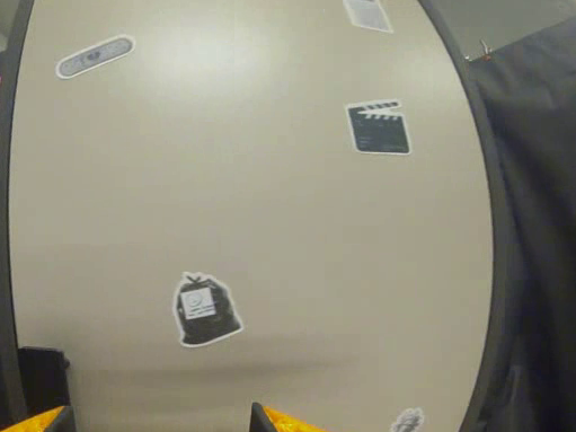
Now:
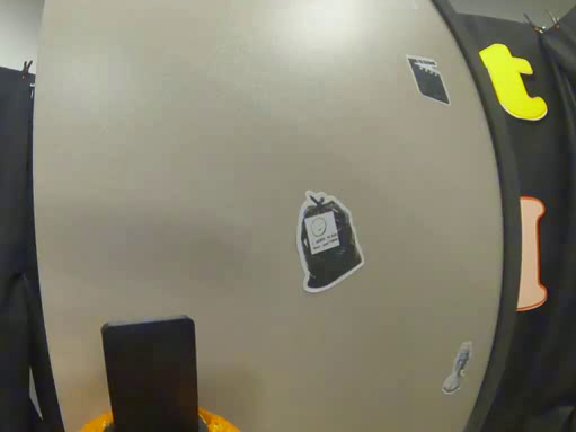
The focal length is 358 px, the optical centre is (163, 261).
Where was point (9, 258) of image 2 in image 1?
out of view
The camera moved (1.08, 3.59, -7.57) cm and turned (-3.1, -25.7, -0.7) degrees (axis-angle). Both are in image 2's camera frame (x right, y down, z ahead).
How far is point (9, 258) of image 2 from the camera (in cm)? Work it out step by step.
In image 1: out of view, so can't triangulate
Depth ≈ 128.4 cm
